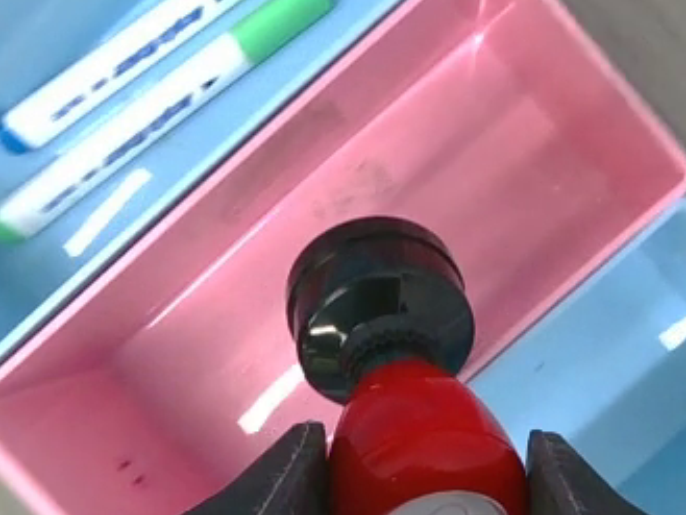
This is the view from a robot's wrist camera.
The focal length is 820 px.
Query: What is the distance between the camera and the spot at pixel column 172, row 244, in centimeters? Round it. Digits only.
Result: 21
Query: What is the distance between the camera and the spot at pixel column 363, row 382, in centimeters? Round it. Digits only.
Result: 15
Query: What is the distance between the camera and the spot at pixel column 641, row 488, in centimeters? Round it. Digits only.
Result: 24
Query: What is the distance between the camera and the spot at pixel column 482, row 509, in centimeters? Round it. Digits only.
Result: 13
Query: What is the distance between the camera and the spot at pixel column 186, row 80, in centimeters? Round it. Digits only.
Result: 25
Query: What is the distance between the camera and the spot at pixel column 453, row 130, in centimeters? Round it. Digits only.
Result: 26
